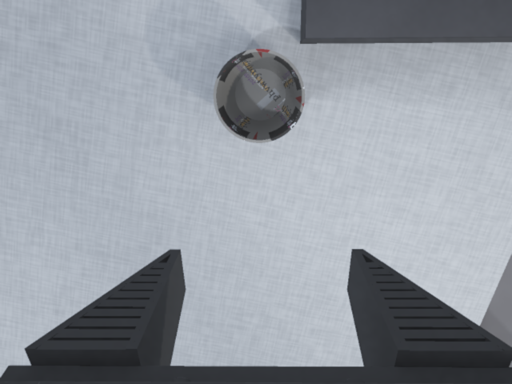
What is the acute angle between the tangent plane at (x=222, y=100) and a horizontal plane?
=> ~81°
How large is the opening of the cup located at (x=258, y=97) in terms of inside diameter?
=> ~2 inches
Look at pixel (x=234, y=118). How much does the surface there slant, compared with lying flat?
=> ~76°
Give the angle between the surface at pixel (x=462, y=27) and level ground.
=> ~0°
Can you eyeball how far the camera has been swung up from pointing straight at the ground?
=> ~16°
